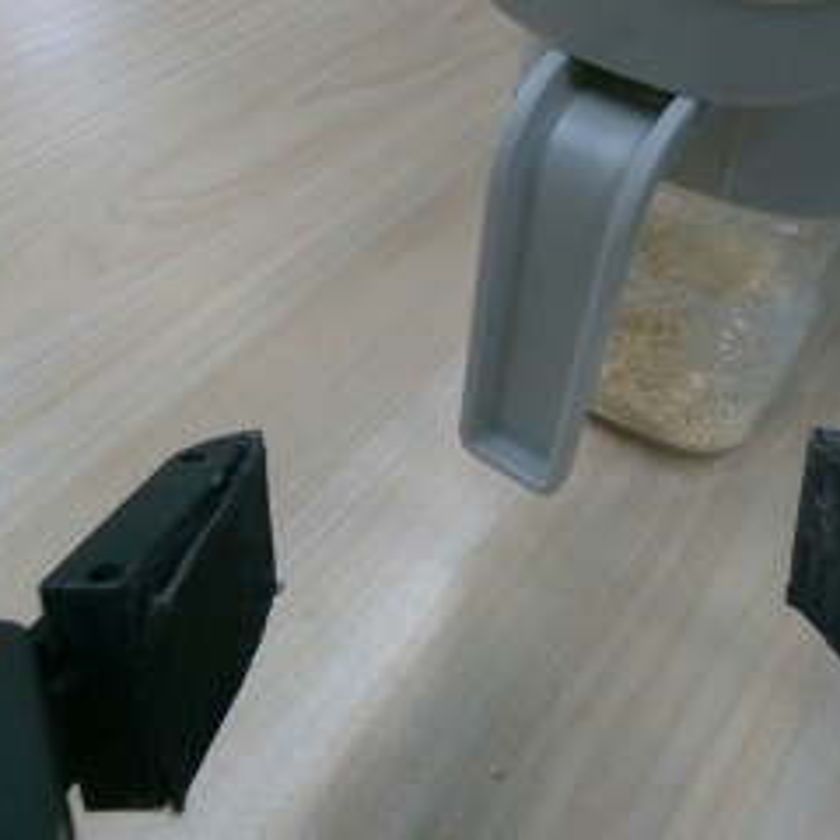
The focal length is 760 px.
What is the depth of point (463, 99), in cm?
27.2
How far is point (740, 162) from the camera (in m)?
0.12
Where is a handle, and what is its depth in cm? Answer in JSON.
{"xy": [593, 134], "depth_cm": 10.2}
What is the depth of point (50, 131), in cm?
24.6
